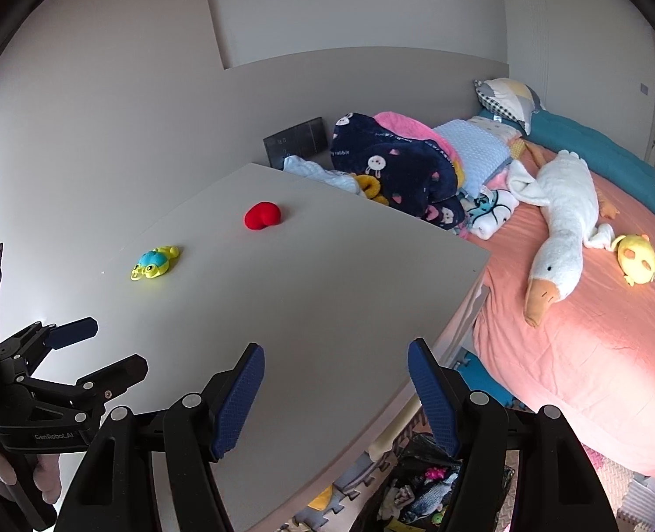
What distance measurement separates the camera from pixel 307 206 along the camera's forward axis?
36.3 cm

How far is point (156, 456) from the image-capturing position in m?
0.149

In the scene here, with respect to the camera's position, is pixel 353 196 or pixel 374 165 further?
pixel 374 165

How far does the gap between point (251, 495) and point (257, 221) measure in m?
0.298

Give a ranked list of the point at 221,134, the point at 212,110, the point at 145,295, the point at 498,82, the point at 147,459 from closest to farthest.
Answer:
the point at 147,459
the point at 145,295
the point at 212,110
the point at 221,134
the point at 498,82

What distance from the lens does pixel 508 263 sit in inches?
22.47

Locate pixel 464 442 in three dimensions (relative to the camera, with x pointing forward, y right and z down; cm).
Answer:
(5.6, 3.9, 5.0)

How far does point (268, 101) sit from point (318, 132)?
0.163 metres

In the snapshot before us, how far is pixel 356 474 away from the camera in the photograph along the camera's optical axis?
2.196 ft

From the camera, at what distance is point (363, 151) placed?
1.761 ft

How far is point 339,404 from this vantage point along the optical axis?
0.177m

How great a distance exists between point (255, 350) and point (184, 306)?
207 mm

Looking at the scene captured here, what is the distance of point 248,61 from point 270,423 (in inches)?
23.32

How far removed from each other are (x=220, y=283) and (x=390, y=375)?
205 millimetres

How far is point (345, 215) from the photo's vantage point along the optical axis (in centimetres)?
33.5

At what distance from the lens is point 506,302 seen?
560mm

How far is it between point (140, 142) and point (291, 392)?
1.526ft

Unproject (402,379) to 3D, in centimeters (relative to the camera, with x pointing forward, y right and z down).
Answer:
(18.3, 5.6, 8.5)

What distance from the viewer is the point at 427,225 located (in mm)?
298

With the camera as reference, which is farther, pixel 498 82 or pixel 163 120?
pixel 498 82

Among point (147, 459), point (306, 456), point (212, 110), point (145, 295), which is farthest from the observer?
point (212, 110)

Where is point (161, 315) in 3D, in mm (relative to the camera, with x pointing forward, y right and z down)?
(265, -193, 55)

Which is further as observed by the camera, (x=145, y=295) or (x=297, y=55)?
(x=297, y=55)
